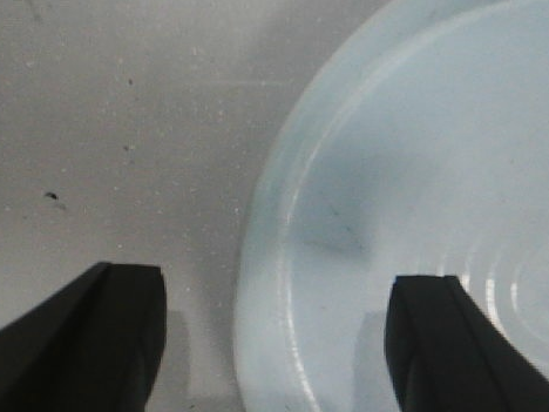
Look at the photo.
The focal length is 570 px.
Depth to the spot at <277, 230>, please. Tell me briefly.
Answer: 15.3 centimetres, roughly.
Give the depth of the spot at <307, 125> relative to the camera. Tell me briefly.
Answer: Somewhere near 14.8 centimetres.
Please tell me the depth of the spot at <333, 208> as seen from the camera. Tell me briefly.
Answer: It's roughly 15.1 centimetres from the lens.
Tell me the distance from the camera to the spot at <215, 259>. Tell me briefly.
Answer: About 15.4 centimetres.
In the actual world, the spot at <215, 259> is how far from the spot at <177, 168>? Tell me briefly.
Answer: Somewhere around 2.6 centimetres.
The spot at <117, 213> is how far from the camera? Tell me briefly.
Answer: Roughly 15.2 centimetres.
